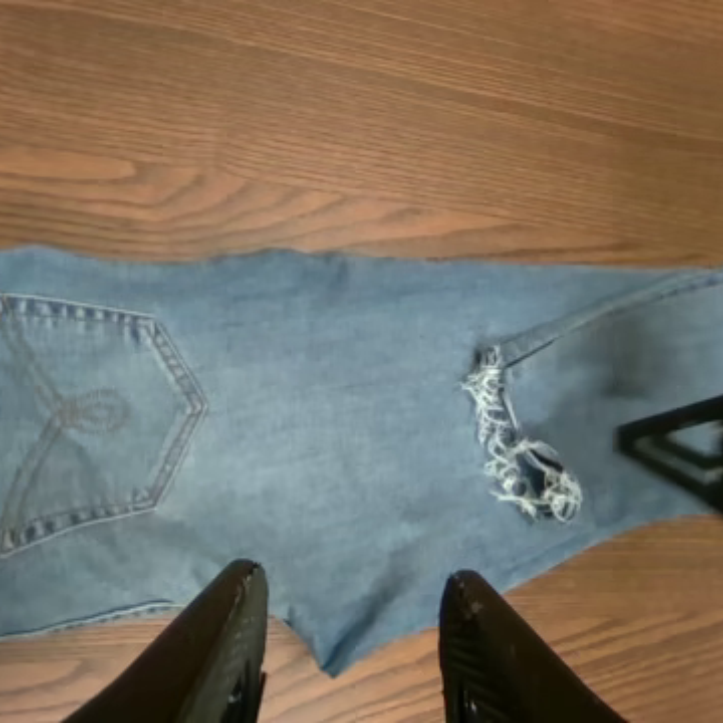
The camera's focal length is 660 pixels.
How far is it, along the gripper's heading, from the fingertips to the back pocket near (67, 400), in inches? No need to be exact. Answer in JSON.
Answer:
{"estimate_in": 10}
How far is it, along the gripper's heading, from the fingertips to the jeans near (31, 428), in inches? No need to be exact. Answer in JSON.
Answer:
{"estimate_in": 9}
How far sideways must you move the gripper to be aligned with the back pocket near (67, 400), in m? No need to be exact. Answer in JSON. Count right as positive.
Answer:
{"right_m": -0.16}
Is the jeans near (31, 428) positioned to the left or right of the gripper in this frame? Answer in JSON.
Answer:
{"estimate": "left"}
